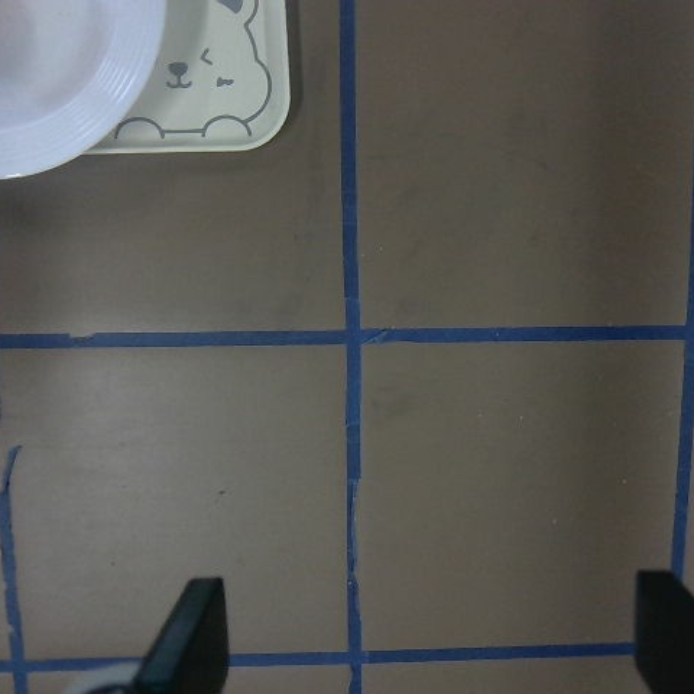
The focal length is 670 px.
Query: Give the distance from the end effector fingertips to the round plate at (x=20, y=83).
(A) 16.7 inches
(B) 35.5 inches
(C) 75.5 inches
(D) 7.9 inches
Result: A
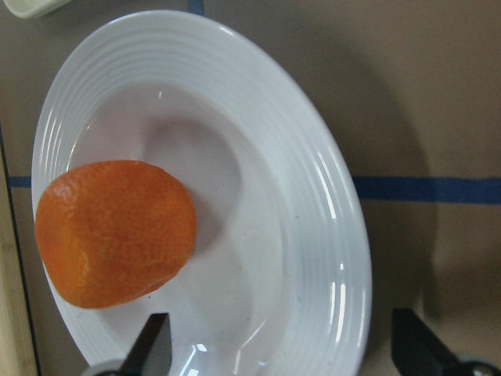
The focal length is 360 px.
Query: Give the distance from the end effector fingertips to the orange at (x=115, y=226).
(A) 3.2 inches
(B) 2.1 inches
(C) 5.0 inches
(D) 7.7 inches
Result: A
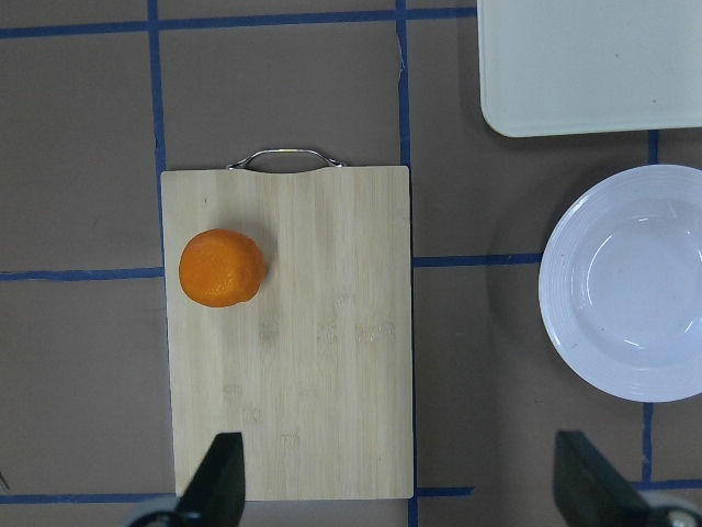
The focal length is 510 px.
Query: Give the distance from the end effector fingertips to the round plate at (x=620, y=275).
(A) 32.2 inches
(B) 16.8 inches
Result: B
